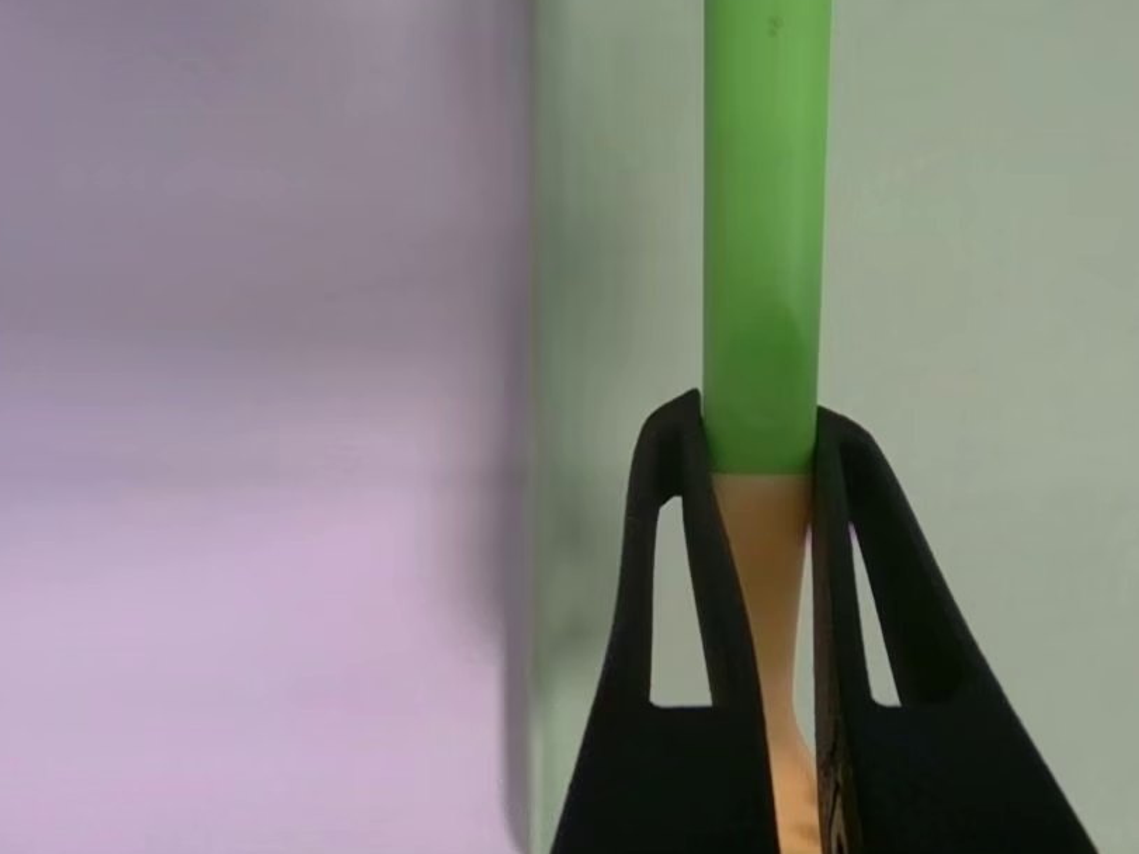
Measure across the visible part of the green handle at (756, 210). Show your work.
True size ≈ 1.4 cm
Edges: (705, 210), (822, 211)
Size in the image = √((822 − 705)² + (211 − 210)²) = 117 px
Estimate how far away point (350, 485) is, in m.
0.199
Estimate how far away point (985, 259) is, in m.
0.201
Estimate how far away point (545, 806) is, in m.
0.219
